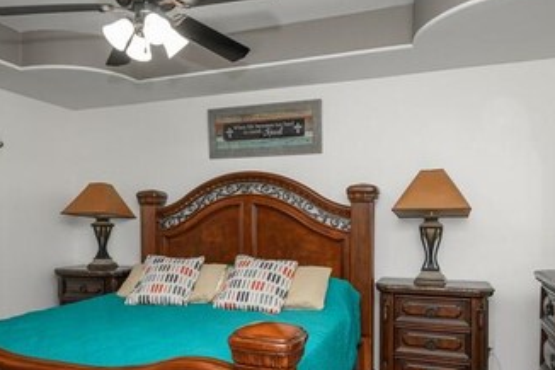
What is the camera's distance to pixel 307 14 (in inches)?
129

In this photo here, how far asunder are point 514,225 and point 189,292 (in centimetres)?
236

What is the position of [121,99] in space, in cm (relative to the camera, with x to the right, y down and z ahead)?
(-145, -76, 419)

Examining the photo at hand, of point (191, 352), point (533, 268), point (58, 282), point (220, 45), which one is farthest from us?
point (58, 282)

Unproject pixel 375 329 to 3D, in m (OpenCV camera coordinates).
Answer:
(0.74, 1.13, 3.49)

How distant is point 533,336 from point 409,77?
2.08 metres

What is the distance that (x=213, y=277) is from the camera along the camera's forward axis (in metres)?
3.30

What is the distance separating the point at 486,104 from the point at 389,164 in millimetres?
770

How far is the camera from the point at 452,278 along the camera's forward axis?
3437mm

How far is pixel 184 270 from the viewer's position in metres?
3.28

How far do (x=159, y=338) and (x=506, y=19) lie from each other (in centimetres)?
254

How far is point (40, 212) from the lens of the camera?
4065 millimetres

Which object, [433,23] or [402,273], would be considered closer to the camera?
[433,23]

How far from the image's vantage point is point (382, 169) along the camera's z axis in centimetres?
364

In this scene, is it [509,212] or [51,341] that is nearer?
[51,341]

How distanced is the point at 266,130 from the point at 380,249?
4.44ft

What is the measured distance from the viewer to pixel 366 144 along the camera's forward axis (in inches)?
146

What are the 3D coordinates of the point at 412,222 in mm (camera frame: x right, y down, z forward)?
(1010, 305, 3546)

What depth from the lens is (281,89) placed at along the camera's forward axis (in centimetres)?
391

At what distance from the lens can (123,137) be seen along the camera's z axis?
4.32 meters

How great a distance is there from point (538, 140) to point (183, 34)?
255cm

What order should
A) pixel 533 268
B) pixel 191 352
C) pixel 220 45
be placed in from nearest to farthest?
1. pixel 191 352
2. pixel 220 45
3. pixel 533 268
